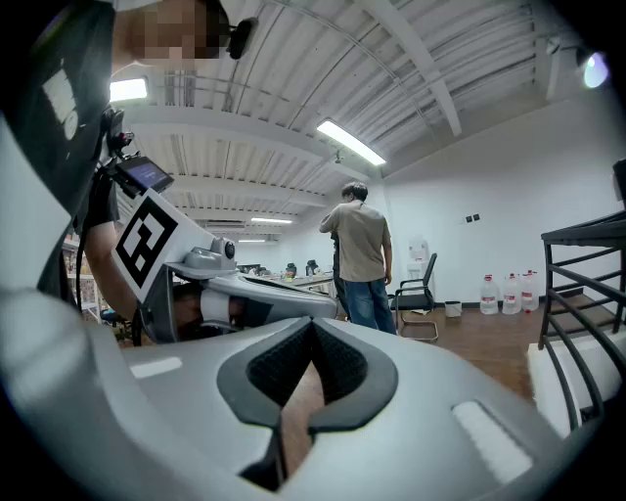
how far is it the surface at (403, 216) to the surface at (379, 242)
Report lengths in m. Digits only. 1.66
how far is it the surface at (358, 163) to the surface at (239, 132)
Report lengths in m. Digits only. 2.00
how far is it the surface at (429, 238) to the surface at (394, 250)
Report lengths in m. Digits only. 0.64
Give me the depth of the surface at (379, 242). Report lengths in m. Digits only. 1.14
